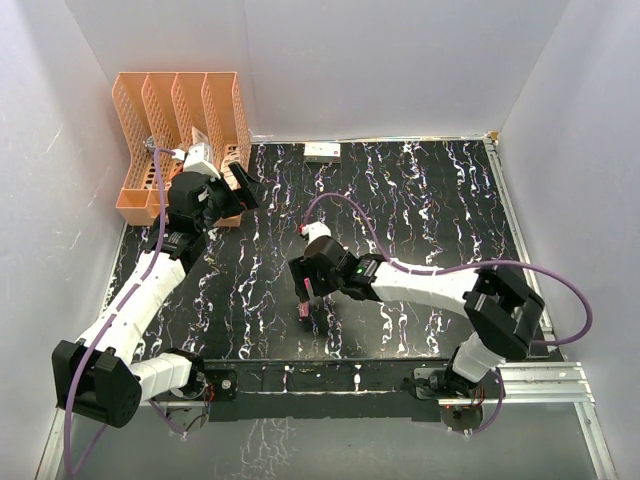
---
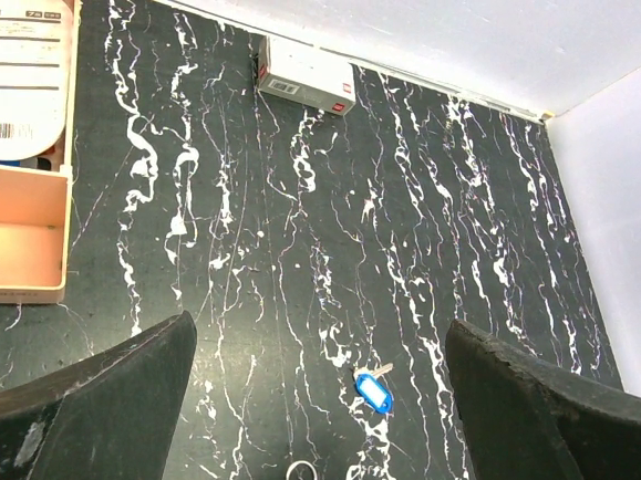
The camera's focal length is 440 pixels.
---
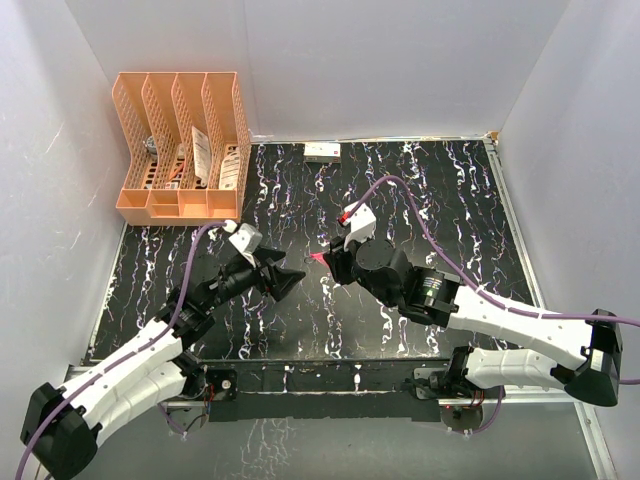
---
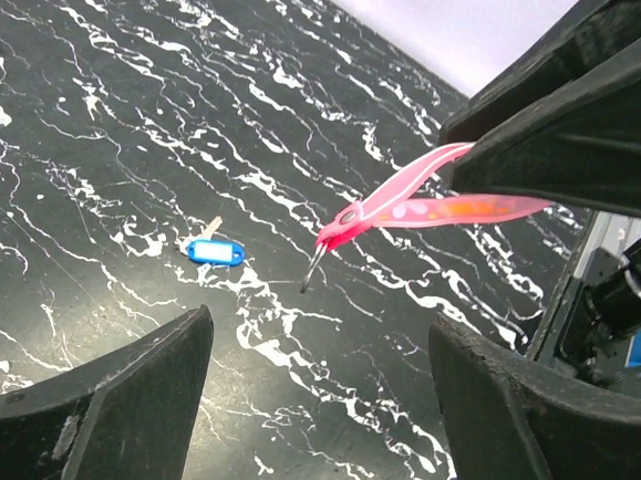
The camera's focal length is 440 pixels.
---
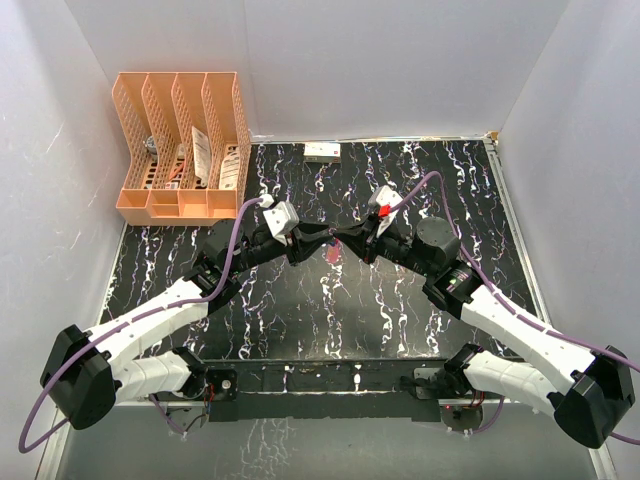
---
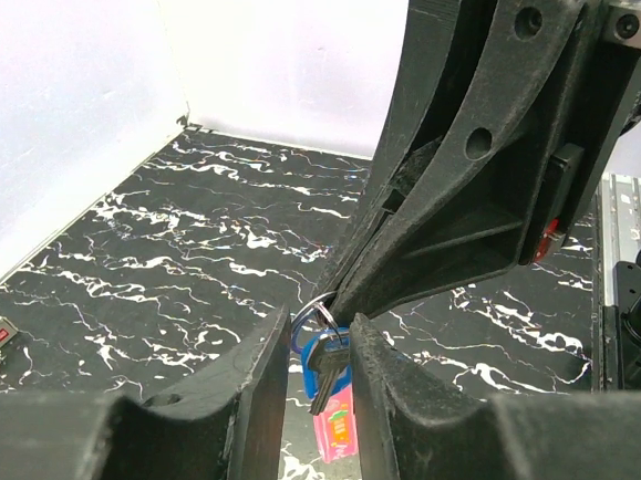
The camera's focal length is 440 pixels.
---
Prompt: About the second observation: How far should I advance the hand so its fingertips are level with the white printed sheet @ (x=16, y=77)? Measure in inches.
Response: 9.0 in

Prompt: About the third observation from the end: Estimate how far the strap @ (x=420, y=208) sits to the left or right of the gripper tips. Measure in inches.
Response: 1.5 in to the right

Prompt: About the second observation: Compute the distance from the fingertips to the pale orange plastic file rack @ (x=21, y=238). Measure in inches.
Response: 11.3 in

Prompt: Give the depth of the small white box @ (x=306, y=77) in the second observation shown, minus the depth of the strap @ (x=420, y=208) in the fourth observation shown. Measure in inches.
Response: 12.5 in

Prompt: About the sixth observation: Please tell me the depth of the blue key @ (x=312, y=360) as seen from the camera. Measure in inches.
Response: 6.4 in

